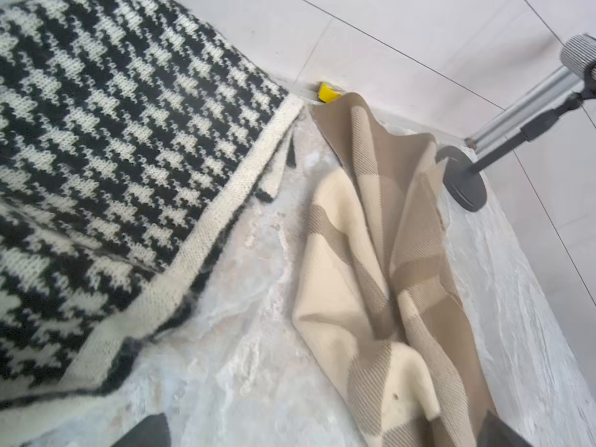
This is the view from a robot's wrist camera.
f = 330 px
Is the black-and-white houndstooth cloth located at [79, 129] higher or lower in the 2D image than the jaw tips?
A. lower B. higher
B
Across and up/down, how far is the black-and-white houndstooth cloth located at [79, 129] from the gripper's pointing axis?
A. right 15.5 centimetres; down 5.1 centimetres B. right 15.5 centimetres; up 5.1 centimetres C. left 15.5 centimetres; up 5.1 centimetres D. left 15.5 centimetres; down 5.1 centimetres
C
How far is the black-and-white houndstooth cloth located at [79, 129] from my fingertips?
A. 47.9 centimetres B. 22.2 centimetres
B
